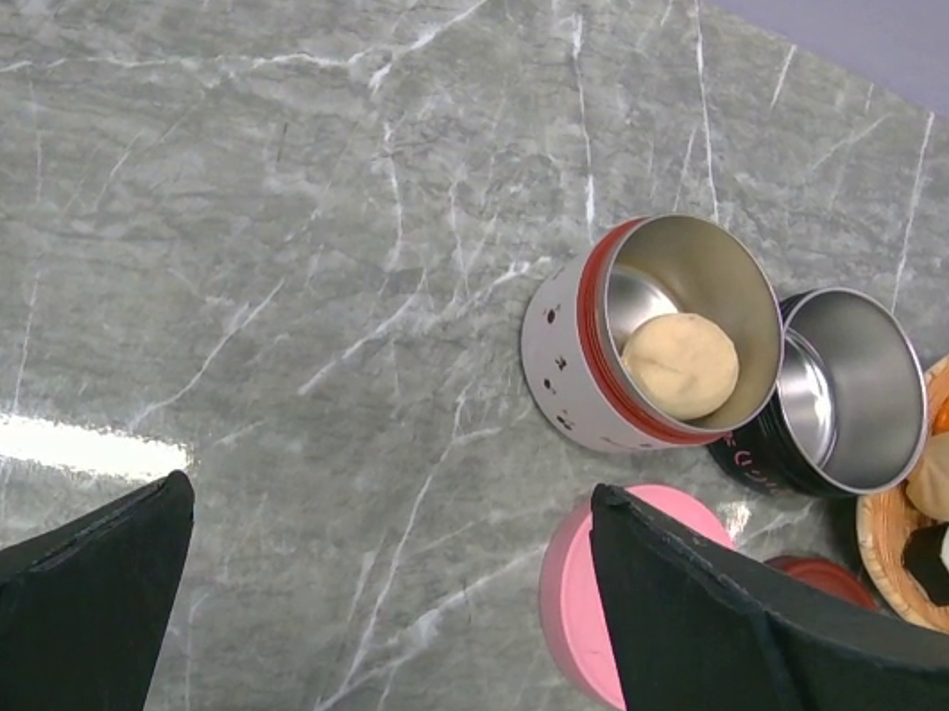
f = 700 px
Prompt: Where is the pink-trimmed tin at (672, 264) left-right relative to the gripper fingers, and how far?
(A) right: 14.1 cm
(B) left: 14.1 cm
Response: (A)

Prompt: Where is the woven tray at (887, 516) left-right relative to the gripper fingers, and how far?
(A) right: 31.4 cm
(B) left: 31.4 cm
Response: (A)

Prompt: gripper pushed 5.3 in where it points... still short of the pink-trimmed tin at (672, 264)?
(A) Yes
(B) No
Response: (A)

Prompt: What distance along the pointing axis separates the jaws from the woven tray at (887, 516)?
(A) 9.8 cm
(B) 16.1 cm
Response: (B)

